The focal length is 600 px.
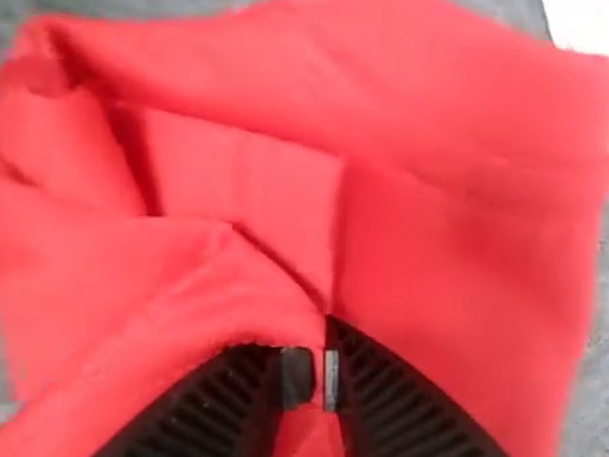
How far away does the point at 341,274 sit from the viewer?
13.2cm

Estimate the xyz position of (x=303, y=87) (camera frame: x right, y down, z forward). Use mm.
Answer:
(0, -27, 118)

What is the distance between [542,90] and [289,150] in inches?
2.12

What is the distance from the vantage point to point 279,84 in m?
0.117

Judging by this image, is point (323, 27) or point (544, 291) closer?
point (323, 27)

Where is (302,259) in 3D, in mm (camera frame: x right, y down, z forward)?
(0, 7, 130)

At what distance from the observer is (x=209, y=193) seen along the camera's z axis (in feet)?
0.407

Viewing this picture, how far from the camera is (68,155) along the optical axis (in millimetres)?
114

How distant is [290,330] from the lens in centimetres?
12.7

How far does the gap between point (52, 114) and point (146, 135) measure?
0.055ft

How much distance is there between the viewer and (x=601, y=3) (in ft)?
0.397

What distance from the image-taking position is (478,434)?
9.3 cm

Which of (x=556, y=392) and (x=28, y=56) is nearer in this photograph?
(x=28, y=56)

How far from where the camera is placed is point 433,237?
0.131 meters

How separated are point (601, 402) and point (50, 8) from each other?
161 millimetres

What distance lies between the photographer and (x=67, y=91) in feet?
0.363

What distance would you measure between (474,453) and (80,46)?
97 millimetres

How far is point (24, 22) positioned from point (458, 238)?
0.315 ft

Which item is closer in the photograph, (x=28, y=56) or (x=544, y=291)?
(x=28, y=56)

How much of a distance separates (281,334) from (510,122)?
65mm

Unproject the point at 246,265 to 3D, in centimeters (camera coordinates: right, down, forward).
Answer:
(-1.2, 0.8, 12.7)
